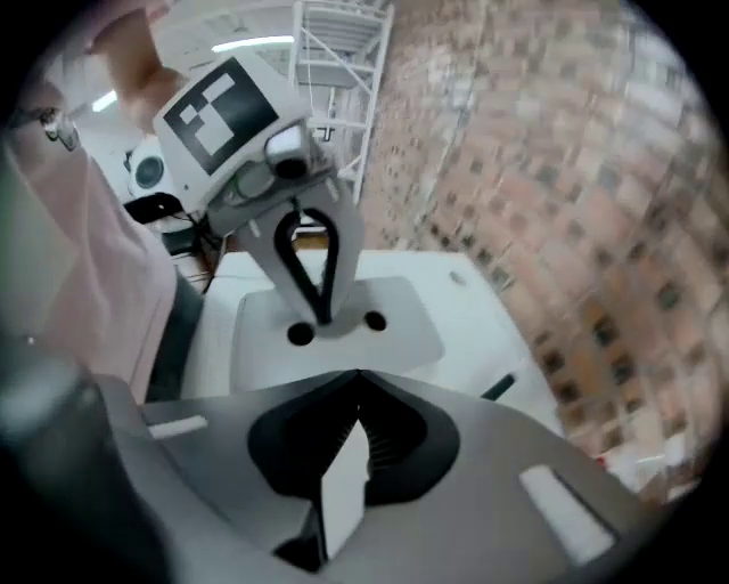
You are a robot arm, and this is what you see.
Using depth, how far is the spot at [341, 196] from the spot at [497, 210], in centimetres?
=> 42.4
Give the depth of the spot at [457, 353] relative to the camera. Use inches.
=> 9.7
